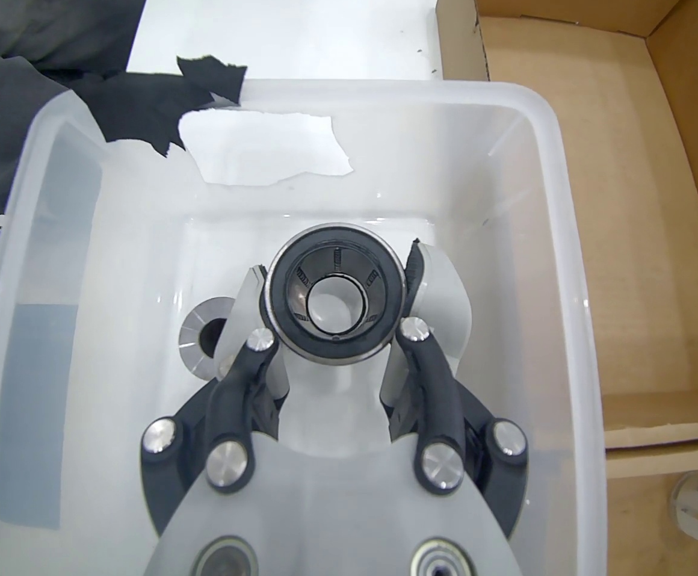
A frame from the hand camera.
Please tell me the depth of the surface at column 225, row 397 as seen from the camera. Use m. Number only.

0.074

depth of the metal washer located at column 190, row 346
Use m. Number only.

0.131

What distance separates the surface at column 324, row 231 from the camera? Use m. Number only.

0.109

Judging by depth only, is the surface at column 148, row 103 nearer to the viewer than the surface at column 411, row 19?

yes

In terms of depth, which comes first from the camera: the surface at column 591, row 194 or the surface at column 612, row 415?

surface at column 612, row 415

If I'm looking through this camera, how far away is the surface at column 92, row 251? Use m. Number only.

0.130

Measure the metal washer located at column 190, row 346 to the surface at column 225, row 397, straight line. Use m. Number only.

0.070

